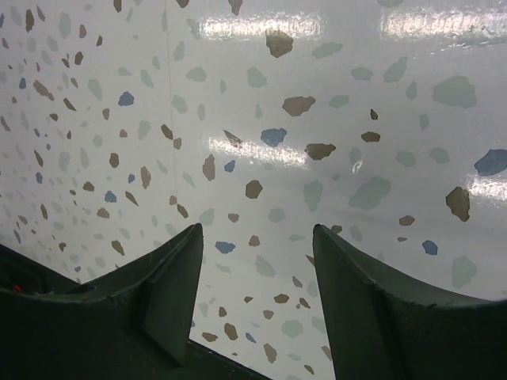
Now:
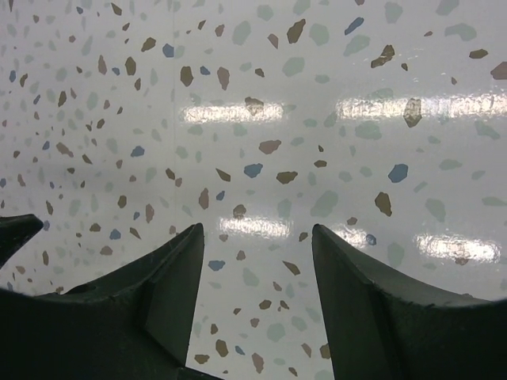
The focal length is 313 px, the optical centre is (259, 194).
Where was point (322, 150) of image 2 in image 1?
[375, 118]
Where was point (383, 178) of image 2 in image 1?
[466, 167]
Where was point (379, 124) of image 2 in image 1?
[475, 84]
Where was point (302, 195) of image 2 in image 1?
[339, 177]
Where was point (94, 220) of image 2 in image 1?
[86, 178]
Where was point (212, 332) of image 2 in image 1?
[220, 315]
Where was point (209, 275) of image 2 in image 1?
[216, 256]
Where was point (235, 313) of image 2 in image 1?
[246, 301]
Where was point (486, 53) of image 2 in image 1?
out of view
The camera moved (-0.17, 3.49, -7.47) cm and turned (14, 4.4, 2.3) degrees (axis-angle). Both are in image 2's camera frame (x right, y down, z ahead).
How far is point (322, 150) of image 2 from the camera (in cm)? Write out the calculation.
In image 1: (375, 118)
Lens distortion: small
Without the rotation = (375, 118) rotated by (-14, -4.4, -2.3) degrees = (344, 193)
Shift in y = 193 − 150 = 43 px
Pixels from centre = 193 − 194 = -1 px
Depth = (focal length × move down − pixels from centre × move ahead) ÷ shift = (313 × 3.49 − (-1) × (-7.47)) ÷ 43 = (1092.37 − 7.47) ÷ 43 = 1084.9 ÷ 43 = 25.2 cm
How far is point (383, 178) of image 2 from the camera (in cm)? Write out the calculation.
In image 1: (466, 167)
Lens distortion: small
Without the rotation = (466, 167) rotated by (-14, -4.4, -2.3) degrees = (434, 236)
Shift in y = 236 − 178 = 58 px
Pixels from centre = 236 − 194 = 42 px
Depth = (focal length × move down − pixels from centre × move ahead) ÷ shift = (313 × 3.49 − 42 × (-7.47)) ÷ 58 = (1092.37 − (-313.74)) ÷ 58 = 1406.11 ÷ 58 = 24.2 cm
